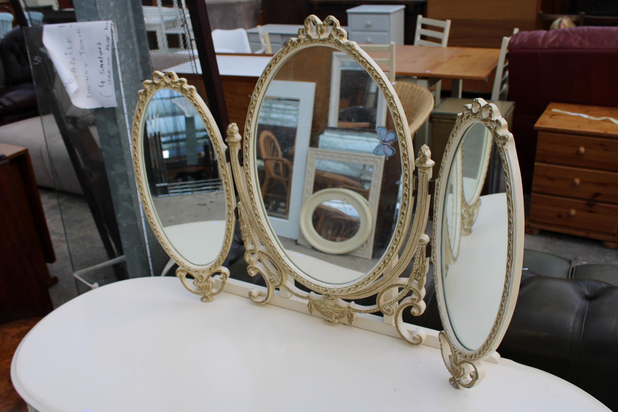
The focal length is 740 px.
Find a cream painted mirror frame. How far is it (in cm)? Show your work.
Position in the image: (395, 252)
Endpoints: (306, 20), (409, 341)
Span in the image = sqrt((409 - 306)^2 + (341 - 20)^2) = 337 px
Physical span: about 70.3 cm
Distance = focal length * physical span / span in the image = 740 * 70.3 / 337 = 154.4 cm
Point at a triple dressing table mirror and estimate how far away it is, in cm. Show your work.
Position in the image: (337, 198)
Endpoints: (136, 112), (517, 278)
Span in the image = sqrt((517 - 136)^2 + (278 - 112)^2) = 416 px
Physical span: about 85.5 cm
Distance = focal length * physical span / span in the image = 740 * 85.5 / 416 = 152.1 cm
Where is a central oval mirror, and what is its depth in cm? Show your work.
Position in the image: (328, 161)
Endpoints: (313, 46), (341, 283)
Span in the image = sqrt((341 - 313)^2 + (283 - 46)^2) = 239 px
Physical span: about 49.4 cm
Distance = focal length * physical span / span in the image = 740 * 49.4 / 239 = 153.0 cm
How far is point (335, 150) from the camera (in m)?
1.510
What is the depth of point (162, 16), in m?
2.128
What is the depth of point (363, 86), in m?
1.432
